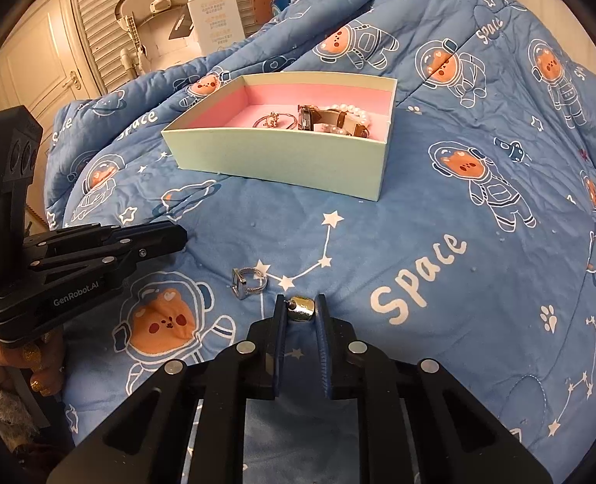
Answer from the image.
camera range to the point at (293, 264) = 138 mm
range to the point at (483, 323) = 95 mm
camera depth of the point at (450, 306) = 106 mm
